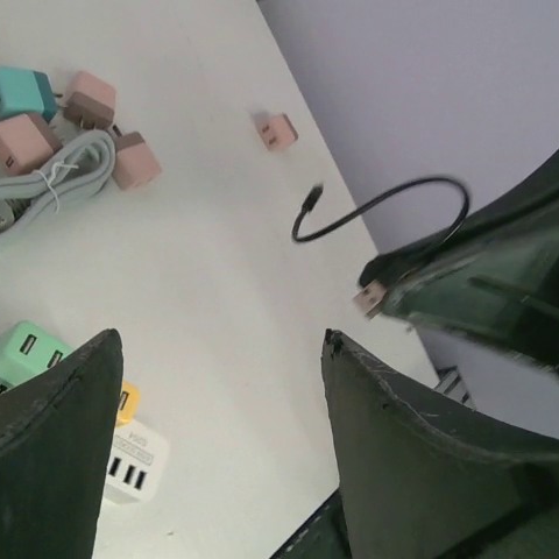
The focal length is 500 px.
What is the current distance between the fingertips and the green plug seen at column 27, row 349 in centimeters? No need to be exact. Leave out the unit. 17
I need to know whether the white power strip seen at column 140, row 448 is less than 30 cm from the hand's fingertips. (Y/N) Y
